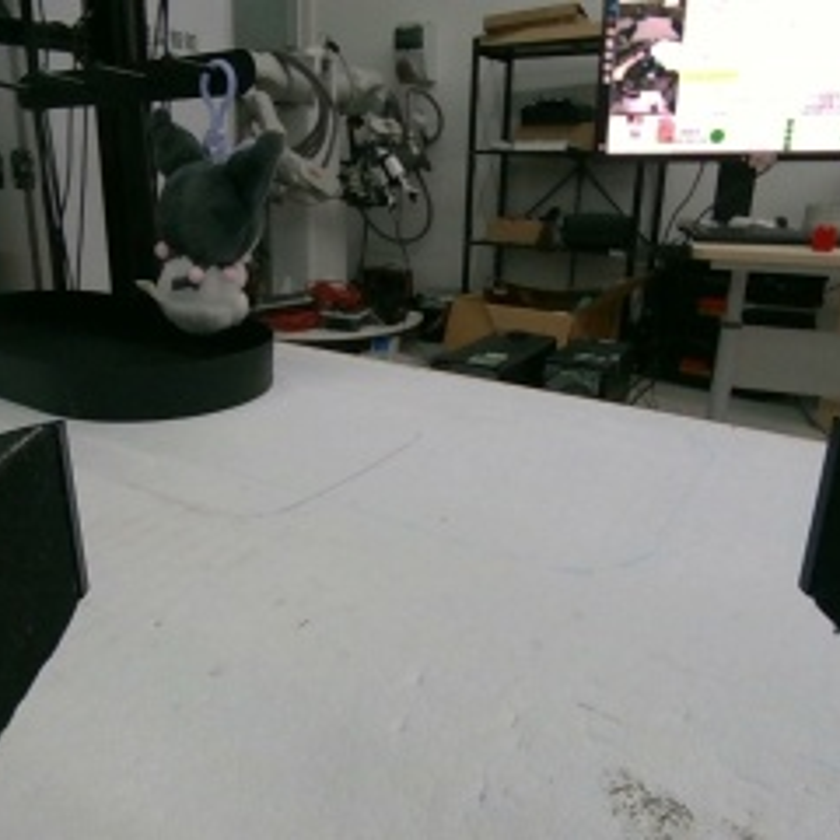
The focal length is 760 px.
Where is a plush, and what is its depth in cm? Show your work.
Position in the image: (215, 197)
Endpoints: (176, 324), (211, 160)
Apparent size = √((211 − 176)² + (324 − 160)²) = 168 px
Physical size ≈ 10.3 cm
Distance = focal length × physical size / apparent size = 760 × 10.3 / 168 = 46.6 cm
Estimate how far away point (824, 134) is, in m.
1.49
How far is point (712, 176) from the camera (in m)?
2.88
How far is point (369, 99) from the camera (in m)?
3.15
